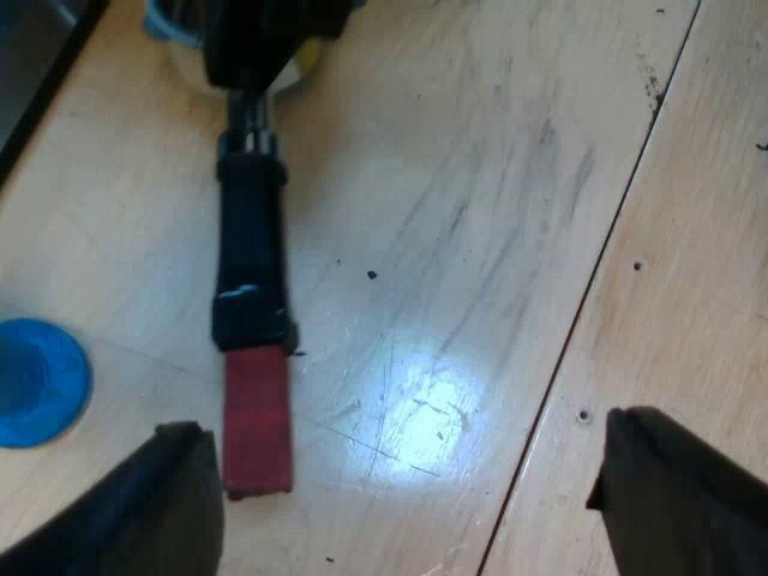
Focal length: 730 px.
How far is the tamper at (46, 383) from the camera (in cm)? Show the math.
Real size ~ 4.7 cm
Edge pixels: (46, 322), (46, 442)
Size in the image = 442 - 322 = 120 px
Distance = focal length * real size / size in the image = 730 * 4.7 / 120 = 28.6 cm
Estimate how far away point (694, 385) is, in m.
0.306
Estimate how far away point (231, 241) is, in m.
0.252
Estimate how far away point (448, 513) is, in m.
0.289
